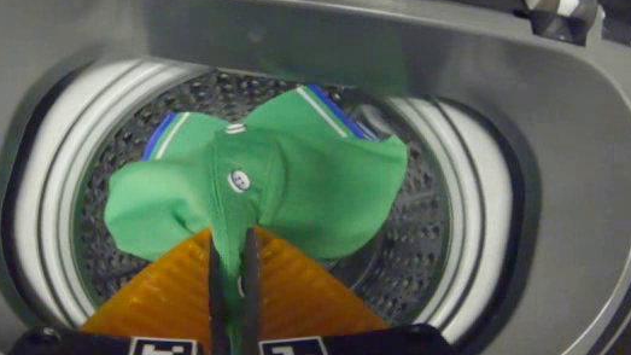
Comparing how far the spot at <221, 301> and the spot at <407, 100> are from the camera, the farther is the spot at <407, 100>.
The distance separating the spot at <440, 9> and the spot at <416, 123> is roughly 7.7cm.
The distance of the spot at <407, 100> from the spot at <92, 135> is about 17.5cm.
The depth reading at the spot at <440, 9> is 13.0cm.
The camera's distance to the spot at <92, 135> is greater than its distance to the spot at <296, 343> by 11.5cm.
